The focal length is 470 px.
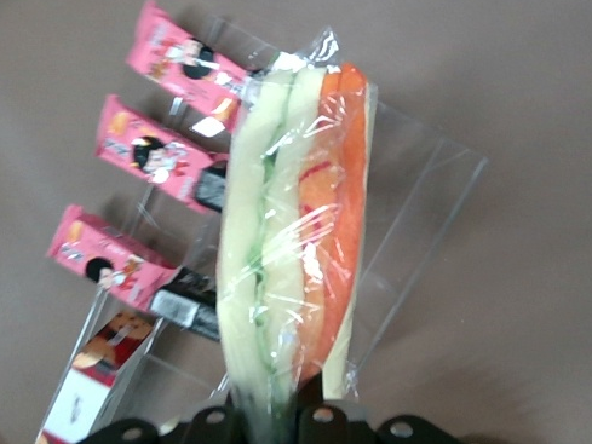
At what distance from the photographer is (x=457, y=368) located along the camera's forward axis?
47.4 cm

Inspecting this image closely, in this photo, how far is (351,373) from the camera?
49.3 centimetres

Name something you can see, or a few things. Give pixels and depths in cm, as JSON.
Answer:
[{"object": "sandwich", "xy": [286, 240], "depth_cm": 13.3}, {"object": "pink snack packs", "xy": [153, 148], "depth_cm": 39.9}]

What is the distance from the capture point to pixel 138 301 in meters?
0.438

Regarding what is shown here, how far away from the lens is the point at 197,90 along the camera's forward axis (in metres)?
0.382

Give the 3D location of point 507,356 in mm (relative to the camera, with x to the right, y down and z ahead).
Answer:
(214, 136, 462)

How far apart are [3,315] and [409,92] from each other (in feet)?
1.681

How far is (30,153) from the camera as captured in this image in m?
0.495

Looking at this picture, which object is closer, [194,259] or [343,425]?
[343,425]

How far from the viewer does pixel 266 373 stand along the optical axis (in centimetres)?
12.5

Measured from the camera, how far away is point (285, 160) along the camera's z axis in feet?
0.463

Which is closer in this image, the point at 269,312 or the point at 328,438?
the point at 328,438

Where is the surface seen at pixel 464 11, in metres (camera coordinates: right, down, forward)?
(0.146, -0.184, 0.396)

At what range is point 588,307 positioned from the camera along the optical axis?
438mm

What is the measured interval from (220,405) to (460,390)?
43.0 cm

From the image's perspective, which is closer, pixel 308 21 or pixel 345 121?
pixel 345 121

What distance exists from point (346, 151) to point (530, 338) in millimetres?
404

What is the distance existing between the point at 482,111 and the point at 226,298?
36.0cm
